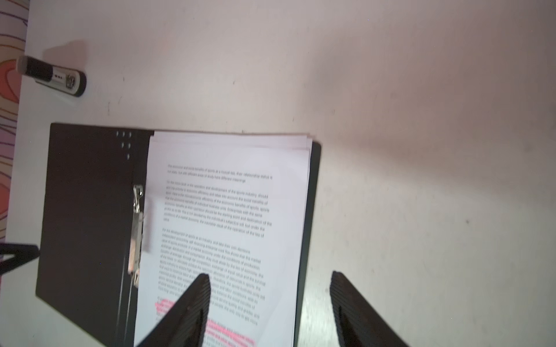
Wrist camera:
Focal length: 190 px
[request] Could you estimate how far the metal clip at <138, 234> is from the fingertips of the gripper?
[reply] 24.7 centimetres
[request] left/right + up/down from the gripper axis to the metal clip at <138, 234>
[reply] 17.4 centimetres left, then 10.3 centimetres down
